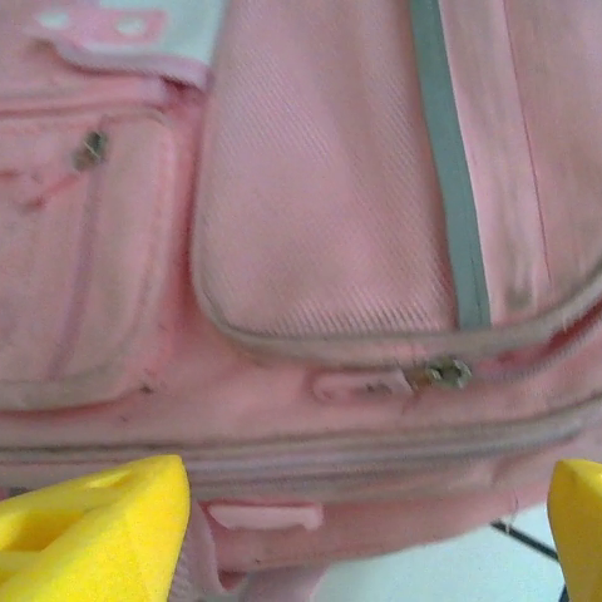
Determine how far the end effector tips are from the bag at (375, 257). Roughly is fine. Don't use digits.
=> Three inches
